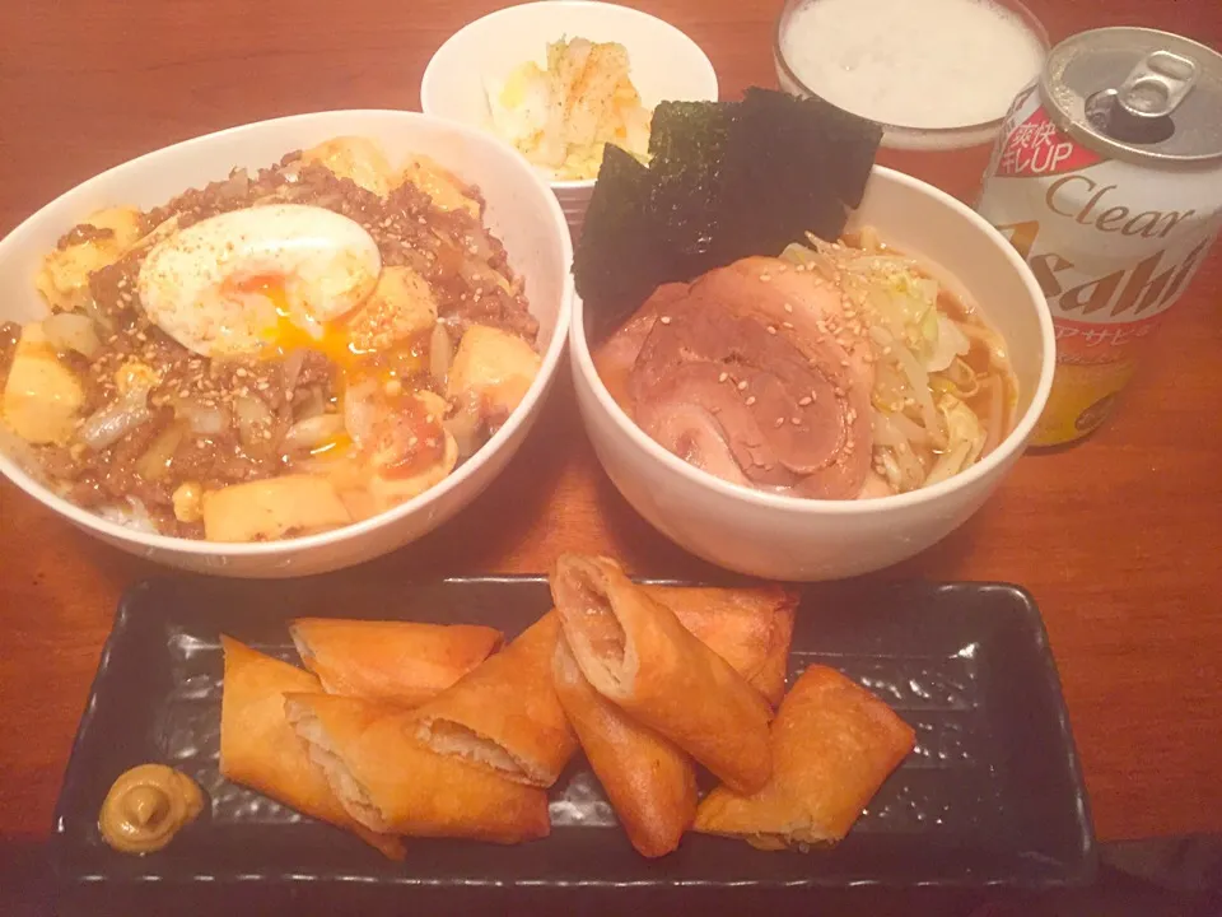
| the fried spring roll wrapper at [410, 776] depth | 0.399 m |
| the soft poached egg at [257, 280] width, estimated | 0.046 m |
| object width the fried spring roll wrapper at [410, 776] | 0.034 m |
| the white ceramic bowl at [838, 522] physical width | 0.129 m |
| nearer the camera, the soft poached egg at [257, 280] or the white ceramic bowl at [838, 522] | The white ceramic bowl |
